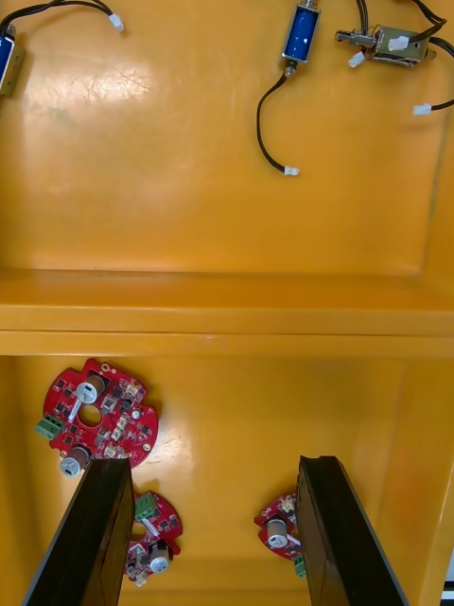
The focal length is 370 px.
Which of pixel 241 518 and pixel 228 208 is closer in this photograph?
pixel 228 208

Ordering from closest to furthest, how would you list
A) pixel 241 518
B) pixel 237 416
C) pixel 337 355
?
pixel 337 355 < pixel 237 416 < pixel 241 518

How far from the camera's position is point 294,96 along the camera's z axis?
0.234 m

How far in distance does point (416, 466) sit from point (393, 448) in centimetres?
3.1

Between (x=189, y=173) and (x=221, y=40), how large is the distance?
81mm

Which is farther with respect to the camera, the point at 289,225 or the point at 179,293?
the point at 289,225

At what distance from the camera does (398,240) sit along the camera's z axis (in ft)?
0.855

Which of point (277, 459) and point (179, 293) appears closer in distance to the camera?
point (179, 293)

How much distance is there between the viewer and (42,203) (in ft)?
0.816

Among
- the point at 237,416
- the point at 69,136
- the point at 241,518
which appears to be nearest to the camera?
the point at 69,136

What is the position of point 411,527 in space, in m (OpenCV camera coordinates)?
(0.146, 0.177, 0.277)

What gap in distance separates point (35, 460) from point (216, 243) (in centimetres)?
23.2

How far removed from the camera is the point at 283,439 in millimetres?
302

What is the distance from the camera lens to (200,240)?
25.8 centimetres

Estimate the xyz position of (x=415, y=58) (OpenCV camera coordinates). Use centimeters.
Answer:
(11.6, -13.9, 21.6)

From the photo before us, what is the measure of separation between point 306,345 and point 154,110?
0.566 ft

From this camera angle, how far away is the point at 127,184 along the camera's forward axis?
0.808 ft

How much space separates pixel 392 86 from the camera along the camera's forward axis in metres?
0.233

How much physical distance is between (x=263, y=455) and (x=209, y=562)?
0.412 ft

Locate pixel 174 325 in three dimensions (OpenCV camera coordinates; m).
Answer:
(-0.024, 0.017, 0.206)

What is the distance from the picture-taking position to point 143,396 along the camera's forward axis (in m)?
0.275

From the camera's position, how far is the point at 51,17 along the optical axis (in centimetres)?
21.8

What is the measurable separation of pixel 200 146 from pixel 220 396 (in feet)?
0.599
